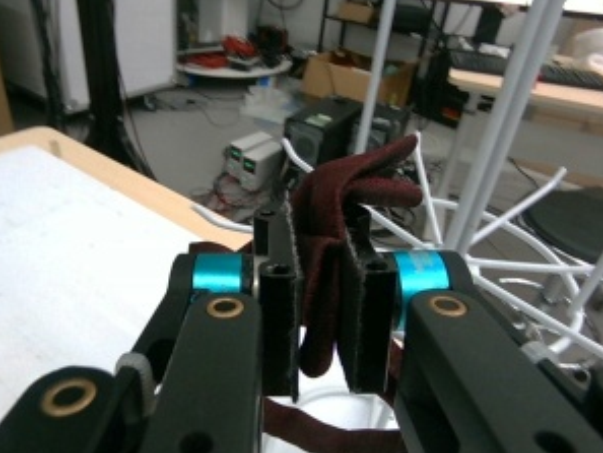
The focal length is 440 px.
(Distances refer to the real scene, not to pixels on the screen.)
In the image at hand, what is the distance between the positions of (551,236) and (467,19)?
2.157 meters

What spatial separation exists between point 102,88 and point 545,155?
1.590 m

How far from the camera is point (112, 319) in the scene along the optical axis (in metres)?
0.390

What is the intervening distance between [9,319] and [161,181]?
1.600 metres

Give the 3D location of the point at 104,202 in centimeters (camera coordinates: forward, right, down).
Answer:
(53.9, -25.0, -3.1)

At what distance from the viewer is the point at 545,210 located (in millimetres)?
1065

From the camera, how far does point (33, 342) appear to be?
35.8cm

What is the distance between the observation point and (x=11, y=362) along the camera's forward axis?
339 mm

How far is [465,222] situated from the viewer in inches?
7.39

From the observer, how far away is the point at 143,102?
2557mm

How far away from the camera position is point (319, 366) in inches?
4.20

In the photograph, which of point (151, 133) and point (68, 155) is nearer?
point (68, 155)

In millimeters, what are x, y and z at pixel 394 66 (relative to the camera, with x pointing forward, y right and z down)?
(2550, 525, -914)

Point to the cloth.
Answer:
[362,196]

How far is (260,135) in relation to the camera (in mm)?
2023

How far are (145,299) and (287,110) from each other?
2392 millimetres

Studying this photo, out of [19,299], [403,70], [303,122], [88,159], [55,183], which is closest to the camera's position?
[19,299]

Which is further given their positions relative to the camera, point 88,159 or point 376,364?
point 88,159
